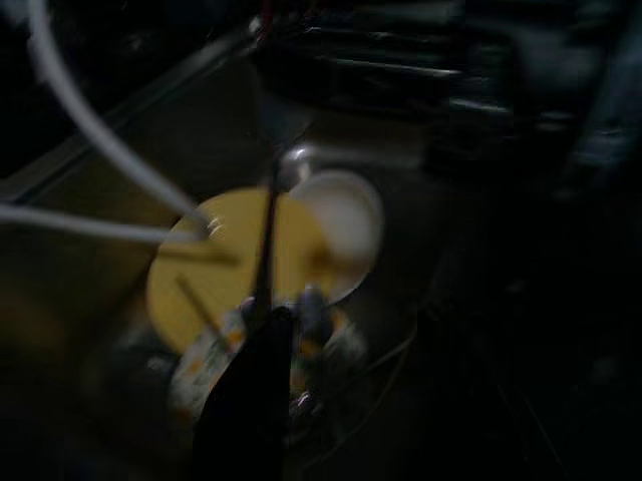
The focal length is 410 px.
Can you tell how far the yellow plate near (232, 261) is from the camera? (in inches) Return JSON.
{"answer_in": 18.1}
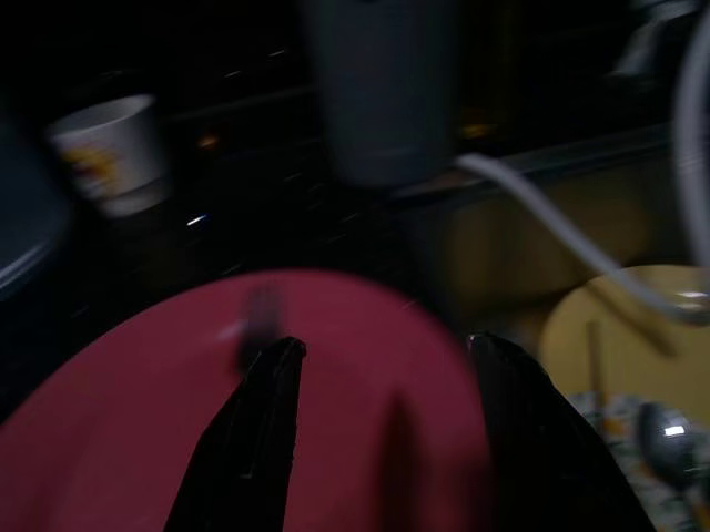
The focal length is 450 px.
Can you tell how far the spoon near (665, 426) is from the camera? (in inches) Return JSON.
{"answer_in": 14.4}
